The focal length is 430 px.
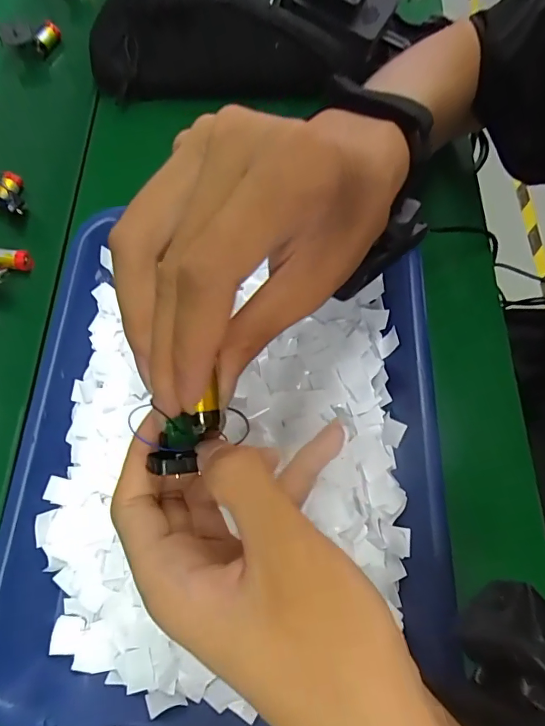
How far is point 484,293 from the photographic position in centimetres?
35.4

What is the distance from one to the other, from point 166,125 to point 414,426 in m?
0.38

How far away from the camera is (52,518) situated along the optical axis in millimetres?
248

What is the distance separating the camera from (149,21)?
0.40 m

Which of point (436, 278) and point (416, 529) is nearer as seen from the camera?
point (416, 529)

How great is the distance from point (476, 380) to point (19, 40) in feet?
1.85

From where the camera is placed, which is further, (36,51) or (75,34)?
(75,34)

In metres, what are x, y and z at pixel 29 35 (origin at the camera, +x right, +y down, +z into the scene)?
(-0.255, -0.339, 0.452)

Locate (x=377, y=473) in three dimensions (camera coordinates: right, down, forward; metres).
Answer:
(0.062, 0.068, 0.264)

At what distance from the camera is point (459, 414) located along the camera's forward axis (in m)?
0.36

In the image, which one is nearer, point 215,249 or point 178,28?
point 215,249

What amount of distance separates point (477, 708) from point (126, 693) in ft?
0.56

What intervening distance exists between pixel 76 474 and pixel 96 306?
0.12m

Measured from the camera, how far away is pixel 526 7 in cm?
28.7

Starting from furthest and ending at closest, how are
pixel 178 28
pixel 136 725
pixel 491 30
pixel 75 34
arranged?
pixel 75 34 → pixel 178 28 → pixel 491 30 → pixel 136 725

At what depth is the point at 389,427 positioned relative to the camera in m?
0.28

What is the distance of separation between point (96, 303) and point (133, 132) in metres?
0.22

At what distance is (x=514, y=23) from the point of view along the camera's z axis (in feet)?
0.95

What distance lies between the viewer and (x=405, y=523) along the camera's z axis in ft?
0.81

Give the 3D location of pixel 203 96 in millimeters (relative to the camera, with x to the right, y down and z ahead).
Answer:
(-68, -254, 430)

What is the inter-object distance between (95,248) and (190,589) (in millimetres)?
277

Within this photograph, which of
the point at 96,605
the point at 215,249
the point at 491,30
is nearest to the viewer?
the point at 215,249

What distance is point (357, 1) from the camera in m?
0.38
